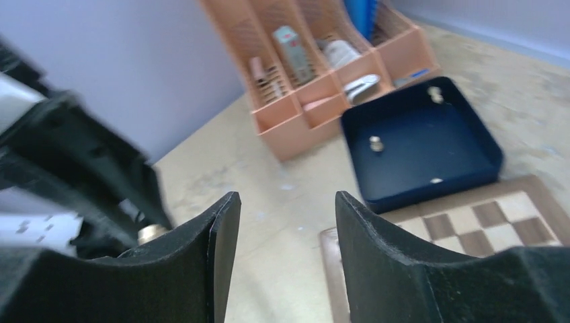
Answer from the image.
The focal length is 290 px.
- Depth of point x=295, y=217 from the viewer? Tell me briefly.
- Roughly 49.1 centimeters.
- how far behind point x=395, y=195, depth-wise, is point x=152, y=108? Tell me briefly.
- Point x=152, y=108 sits 31.1 centimeters further back.
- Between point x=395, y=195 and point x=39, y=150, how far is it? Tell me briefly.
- approx 36.4 centimeters
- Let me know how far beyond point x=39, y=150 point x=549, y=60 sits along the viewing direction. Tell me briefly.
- The gap is 26.1 centimeters.
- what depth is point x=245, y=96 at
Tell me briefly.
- It's about 74.0 centimeters away.
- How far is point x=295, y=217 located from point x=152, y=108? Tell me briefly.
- Best guess: 45.1 centimeters.
